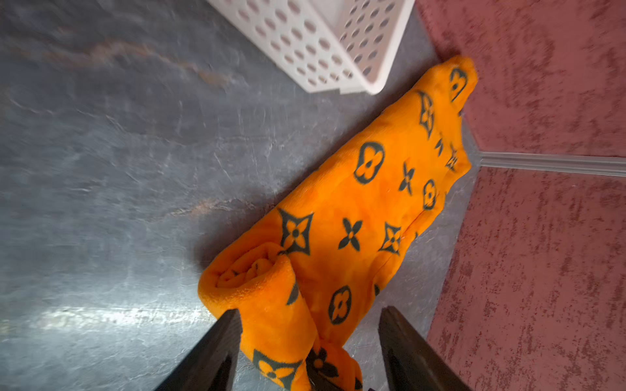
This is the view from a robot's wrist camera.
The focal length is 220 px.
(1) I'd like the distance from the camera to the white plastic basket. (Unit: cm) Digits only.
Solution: 18.6
